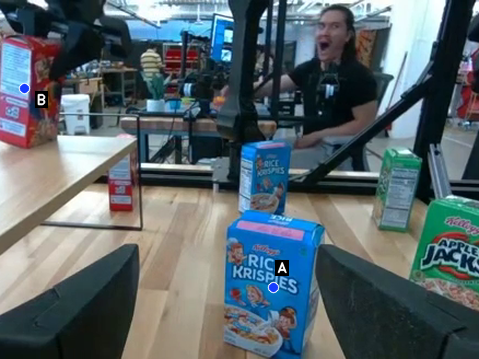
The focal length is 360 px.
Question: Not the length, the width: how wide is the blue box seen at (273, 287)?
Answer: About 7.3 centimeters.

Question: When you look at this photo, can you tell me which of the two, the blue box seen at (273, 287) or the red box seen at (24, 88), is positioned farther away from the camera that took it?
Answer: The red box is the more distant one.

